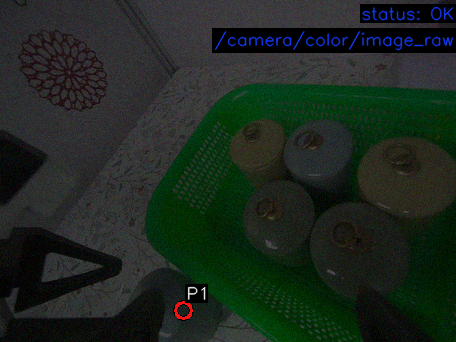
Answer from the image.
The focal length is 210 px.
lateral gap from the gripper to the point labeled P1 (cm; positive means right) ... -8.2
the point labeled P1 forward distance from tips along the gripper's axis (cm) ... 7.8
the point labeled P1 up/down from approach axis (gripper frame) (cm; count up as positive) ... -12.3
